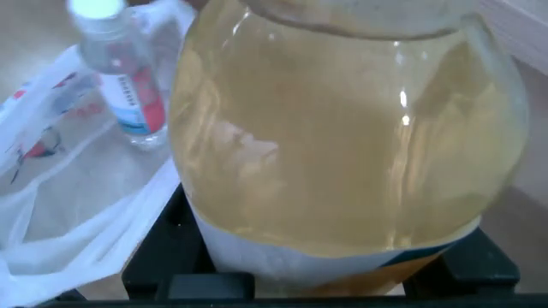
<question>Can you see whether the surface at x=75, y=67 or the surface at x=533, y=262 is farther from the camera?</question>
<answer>The surface at x=533, y=262 lies farther out.</answer>
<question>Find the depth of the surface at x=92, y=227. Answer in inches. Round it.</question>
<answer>Its depth is about 12 inches.</answer>
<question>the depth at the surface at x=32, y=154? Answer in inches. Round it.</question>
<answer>Depth: 13 inches.</answer>
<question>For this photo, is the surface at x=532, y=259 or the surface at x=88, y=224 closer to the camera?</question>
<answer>That's the surface at x=88, y=224.</answer>
